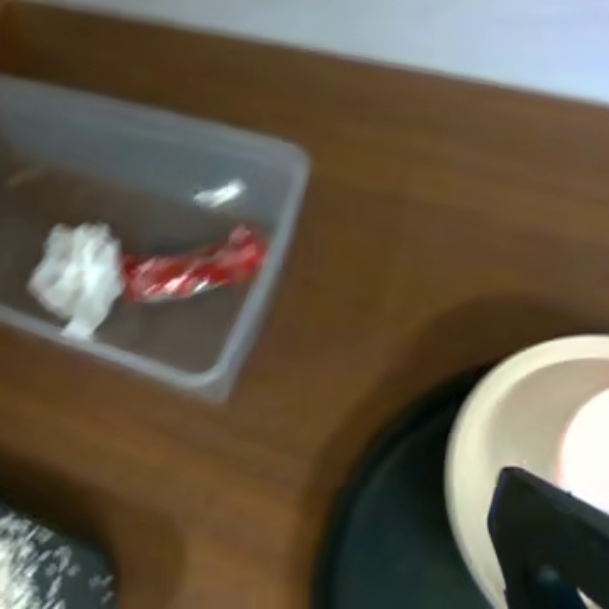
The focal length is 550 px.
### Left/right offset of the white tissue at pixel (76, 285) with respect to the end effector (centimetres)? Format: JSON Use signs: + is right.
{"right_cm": -12.1}

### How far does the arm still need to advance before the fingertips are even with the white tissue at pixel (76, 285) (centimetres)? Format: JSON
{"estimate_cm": 32.8}

